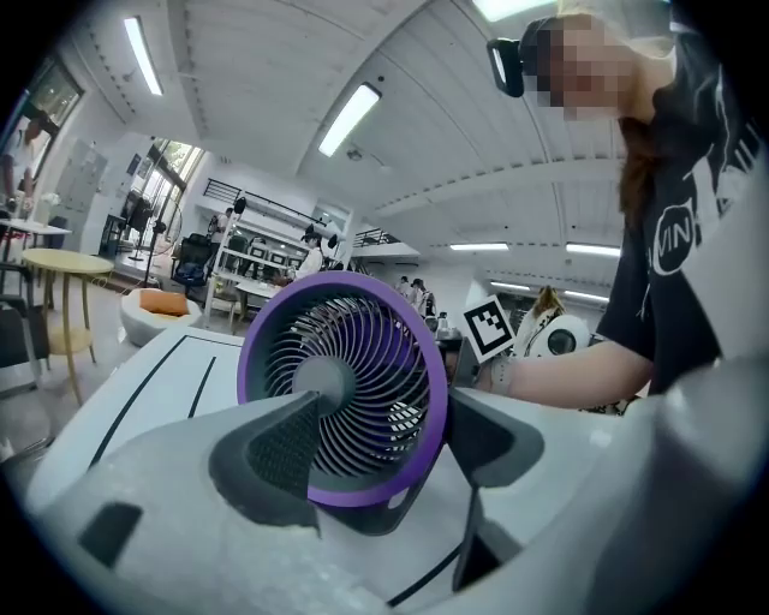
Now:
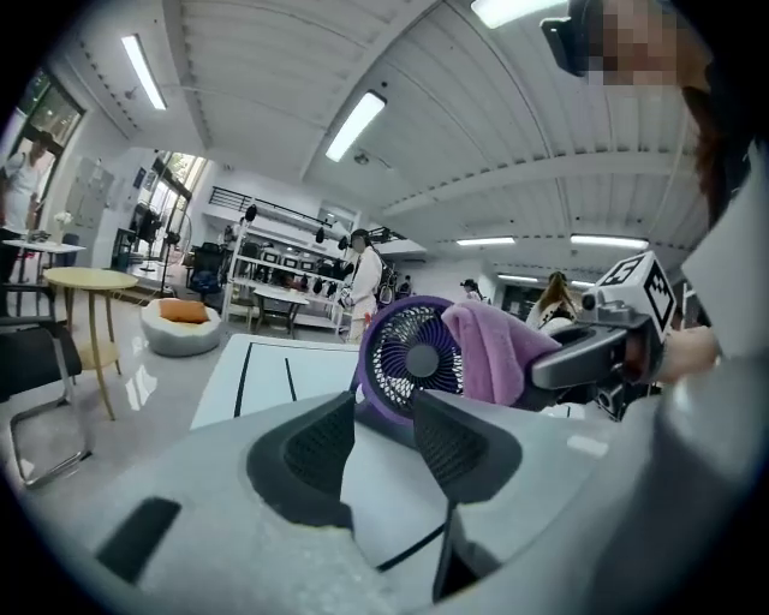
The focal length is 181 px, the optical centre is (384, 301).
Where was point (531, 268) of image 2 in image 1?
[524, 276]
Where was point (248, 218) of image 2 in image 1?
[236, 210]
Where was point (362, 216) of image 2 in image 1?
[354, 216]
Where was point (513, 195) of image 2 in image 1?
[509, 200]
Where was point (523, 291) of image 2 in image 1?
[515, 299]
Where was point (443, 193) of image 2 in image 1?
[438, 195]
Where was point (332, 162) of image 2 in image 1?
[324, 157]
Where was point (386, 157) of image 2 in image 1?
[380, 155]
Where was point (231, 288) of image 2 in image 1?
[214, 282]
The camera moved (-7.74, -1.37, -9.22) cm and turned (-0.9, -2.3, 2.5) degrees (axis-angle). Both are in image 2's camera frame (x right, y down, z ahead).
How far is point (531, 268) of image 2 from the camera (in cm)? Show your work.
Same point in image 1: (524, 276)
Lens distortion: too large to triangulate
Depth by eye ≈ 425.1 cm
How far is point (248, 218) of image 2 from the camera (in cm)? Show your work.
Same point in image 1: (236, 210)
Lens distortion: too large to triangulate
Depth by eye ≈ 217.2 cm
